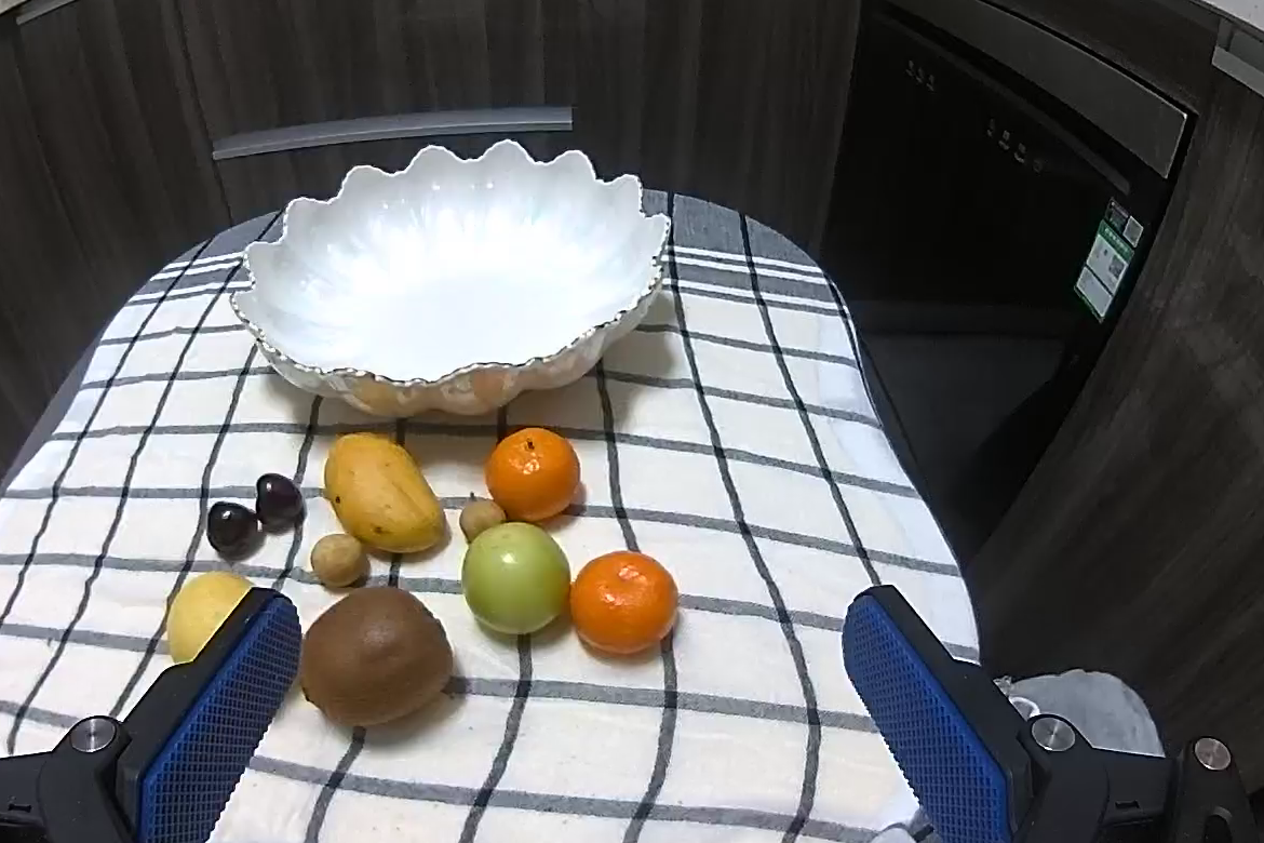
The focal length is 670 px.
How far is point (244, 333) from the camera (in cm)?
45.5
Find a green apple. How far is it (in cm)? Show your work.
Position in the image: (515, 569)
Opposite edges: (506, 524), (526, 632)
Apparent span = √((526 − 506)² + (632 − 524)²) = 110 px
Physical span ≈ 4.7 cm
Depth = focal length × physical span ÷ apparent span = 670 × 4.7 ÷ 110 = 28.6 cm
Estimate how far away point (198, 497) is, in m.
0.343
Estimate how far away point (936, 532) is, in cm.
31.7
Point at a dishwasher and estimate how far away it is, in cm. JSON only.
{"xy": [1007, 169], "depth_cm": 48.1}
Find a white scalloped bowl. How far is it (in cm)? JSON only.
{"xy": [455, 285], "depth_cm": 47.9}
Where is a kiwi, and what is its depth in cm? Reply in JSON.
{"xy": [377, 656], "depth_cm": 22.9}
